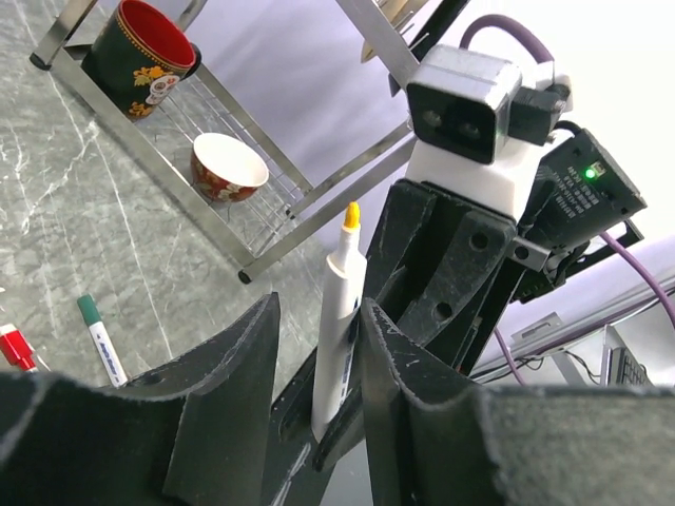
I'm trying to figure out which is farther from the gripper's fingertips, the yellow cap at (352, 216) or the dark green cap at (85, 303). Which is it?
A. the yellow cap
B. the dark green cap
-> B
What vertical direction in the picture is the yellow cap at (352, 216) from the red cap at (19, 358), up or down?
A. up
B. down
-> A
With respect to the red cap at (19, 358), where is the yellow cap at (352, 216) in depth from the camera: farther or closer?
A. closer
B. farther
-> A
